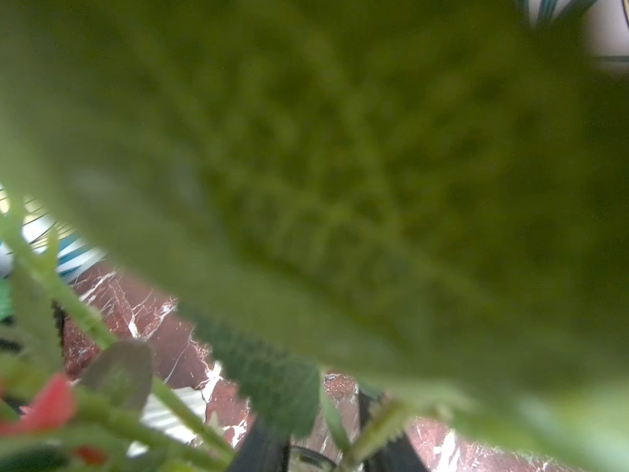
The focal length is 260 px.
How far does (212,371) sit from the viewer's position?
14.83 inches

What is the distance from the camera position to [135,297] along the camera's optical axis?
1.492ft

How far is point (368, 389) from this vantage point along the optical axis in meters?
0.081

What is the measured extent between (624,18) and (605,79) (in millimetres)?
411

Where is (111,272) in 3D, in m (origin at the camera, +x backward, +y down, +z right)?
(-0.486, 0.060, -0.359)

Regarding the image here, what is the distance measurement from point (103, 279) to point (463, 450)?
23.17 inches

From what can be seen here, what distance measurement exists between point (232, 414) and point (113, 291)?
29.7 cm

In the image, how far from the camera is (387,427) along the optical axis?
6.7 cm

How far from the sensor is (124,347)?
8.0 cm

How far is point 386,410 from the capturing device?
7.2cm

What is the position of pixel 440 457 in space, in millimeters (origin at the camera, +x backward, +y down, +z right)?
(-281, 220, 135)

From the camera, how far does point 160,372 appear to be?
0.396 m

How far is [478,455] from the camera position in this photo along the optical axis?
0.896 feet

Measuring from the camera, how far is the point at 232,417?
0.349 meters

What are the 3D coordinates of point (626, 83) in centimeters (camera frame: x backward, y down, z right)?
(-4.0, -2.3, 5.0)
